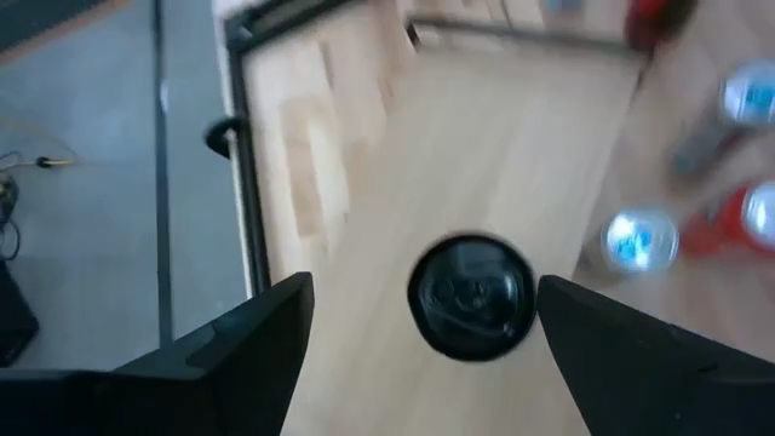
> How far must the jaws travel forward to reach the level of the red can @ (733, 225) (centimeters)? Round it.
The red can @ (733, 225): 18 cm.
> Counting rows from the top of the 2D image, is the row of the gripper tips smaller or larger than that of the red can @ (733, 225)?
The row number is larger for the gripper tips.
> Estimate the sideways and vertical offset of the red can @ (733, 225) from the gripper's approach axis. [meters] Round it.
Go 0.25 m right and 0.05 m down.
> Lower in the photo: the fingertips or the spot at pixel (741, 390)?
The spot at pixel (741, 390) is lower in the photo.
